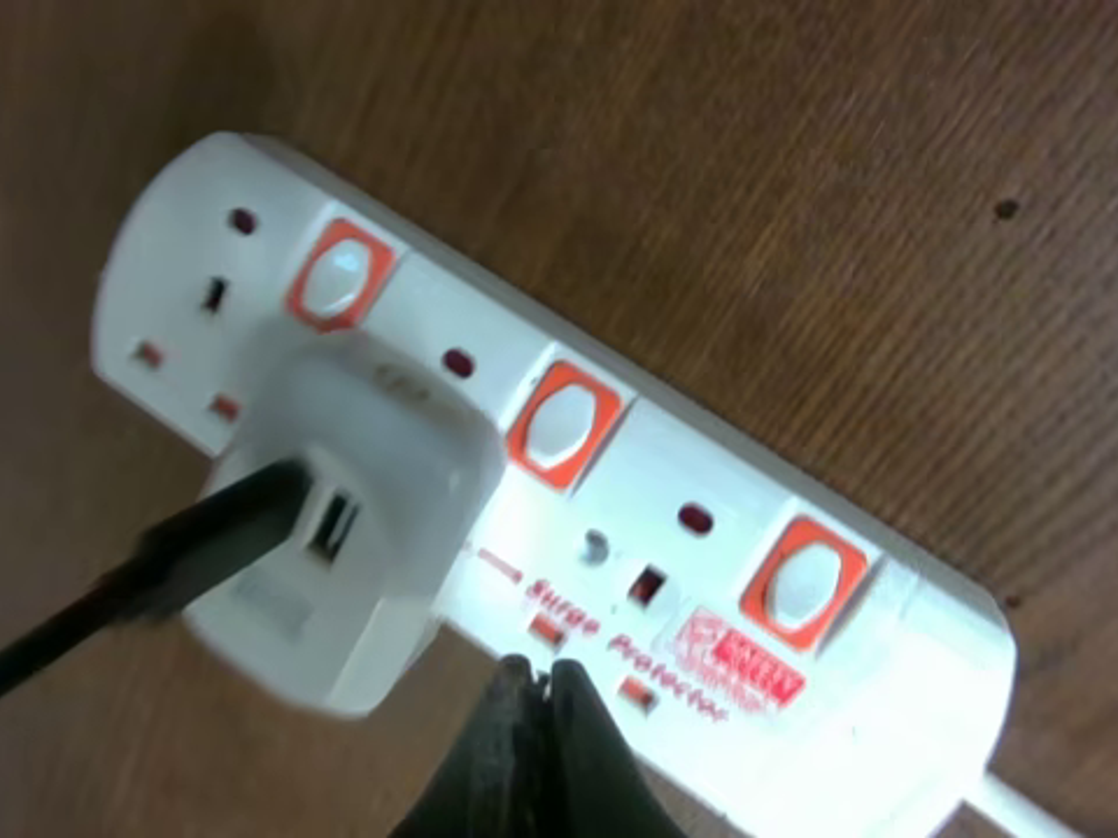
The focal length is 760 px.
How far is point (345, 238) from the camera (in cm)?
15.6
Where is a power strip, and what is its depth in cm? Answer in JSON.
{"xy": [795, 652], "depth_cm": 14.5}
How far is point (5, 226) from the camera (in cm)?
21.7
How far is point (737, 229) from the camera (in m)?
0.156
